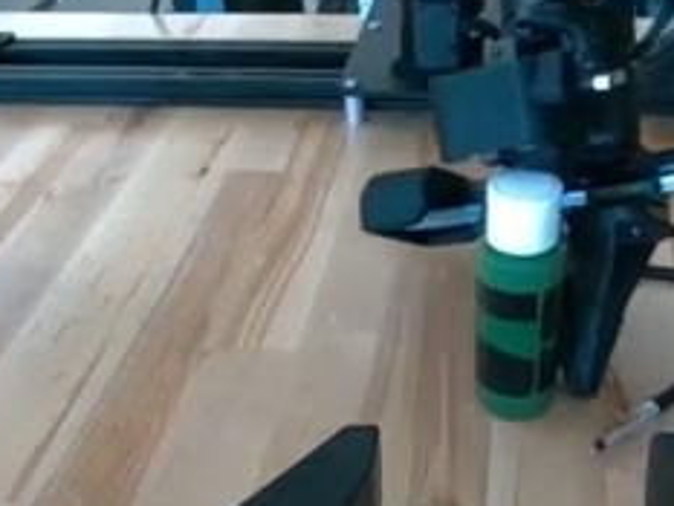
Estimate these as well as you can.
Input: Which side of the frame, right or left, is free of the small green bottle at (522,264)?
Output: Left
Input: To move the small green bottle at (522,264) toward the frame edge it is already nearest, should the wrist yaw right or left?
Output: Left
